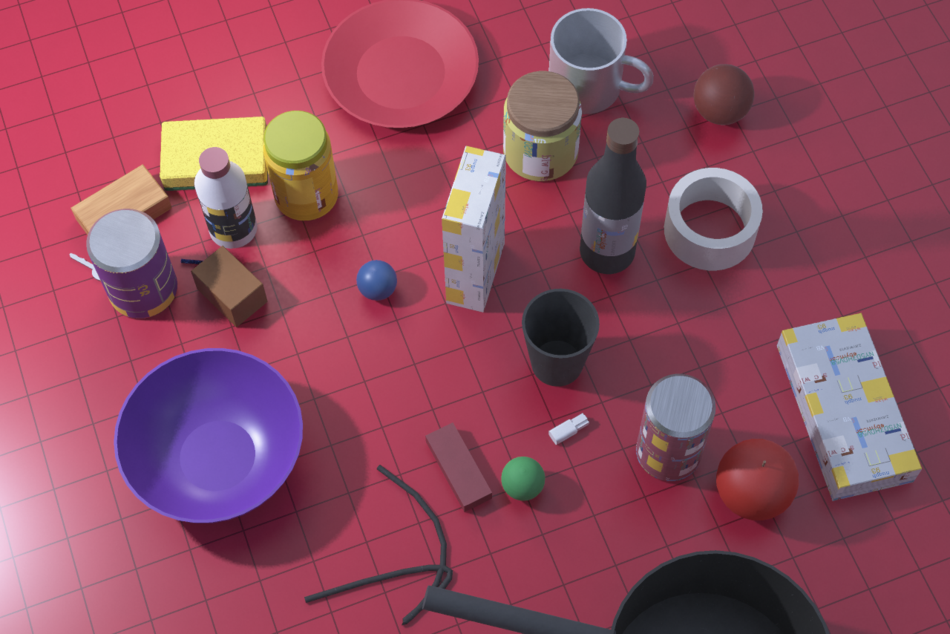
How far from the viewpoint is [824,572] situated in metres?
1.563

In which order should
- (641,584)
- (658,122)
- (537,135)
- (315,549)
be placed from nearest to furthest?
(641,584) < (315,549) < (537,135) < (658,122)

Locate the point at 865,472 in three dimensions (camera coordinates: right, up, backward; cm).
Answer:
(38.2, -15.2, -156.9)

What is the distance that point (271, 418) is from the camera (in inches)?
63.83

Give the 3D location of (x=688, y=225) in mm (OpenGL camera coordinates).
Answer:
(231, 99, -1739)

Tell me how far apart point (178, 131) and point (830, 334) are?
73.6 centimetres

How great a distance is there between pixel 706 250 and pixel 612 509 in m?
0.293

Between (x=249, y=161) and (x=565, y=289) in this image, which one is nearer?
(x=565, y=289)

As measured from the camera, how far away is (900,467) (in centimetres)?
157.1

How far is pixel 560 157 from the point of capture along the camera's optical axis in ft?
5.662

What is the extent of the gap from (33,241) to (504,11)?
0.597 m

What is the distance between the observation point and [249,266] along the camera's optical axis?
1721 millimetres

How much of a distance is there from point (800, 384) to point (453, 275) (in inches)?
14.46

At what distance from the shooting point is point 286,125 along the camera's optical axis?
1.659 m

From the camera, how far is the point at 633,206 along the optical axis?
159.6 cm

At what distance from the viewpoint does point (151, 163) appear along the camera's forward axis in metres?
1.781

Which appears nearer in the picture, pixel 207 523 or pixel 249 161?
pixel 207 523

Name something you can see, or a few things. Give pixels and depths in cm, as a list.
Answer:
- cup [559,335]: 166.5 cm
- plug [568,428]: 162.1 cm
